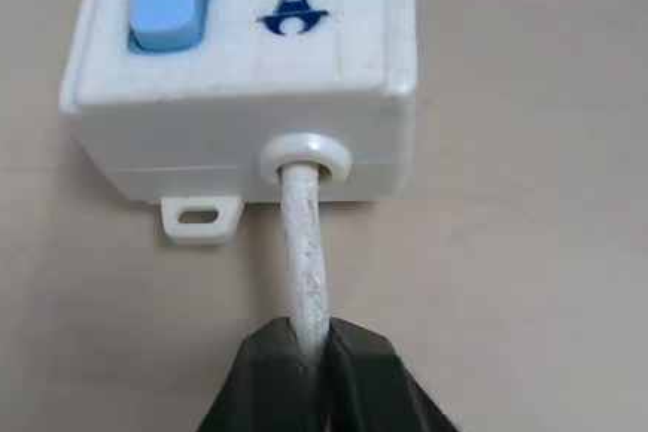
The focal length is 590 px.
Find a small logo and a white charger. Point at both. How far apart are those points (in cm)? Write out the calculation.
Small logo: pixel (294, 5), depth ≈ 9.4 cm
White charger: pixel (230, 60), depth ≈ 9.2 cm
Difference in the image plane ≈ 1.4 cm
Depth difference = 9.4 − 9.2 = 0.2 cm
Total distance = √(difference in the image plane² + depth difference²) = √(1.4² + 0.2²) = 1.4 cm
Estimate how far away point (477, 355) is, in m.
0.106
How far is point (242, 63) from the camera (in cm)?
9.2
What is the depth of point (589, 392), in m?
0.102
